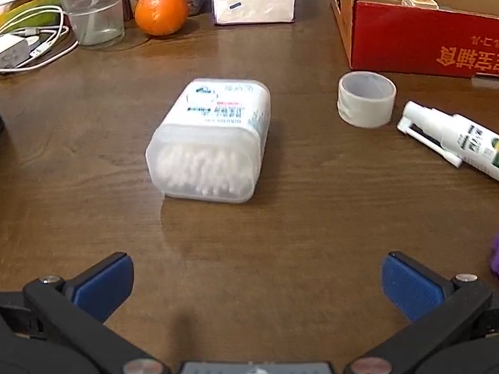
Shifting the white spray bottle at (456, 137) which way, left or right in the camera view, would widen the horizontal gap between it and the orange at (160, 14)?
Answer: Right.
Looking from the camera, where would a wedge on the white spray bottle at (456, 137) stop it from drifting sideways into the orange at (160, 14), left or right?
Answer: Left.
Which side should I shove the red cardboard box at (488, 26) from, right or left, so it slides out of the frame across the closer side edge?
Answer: Left.
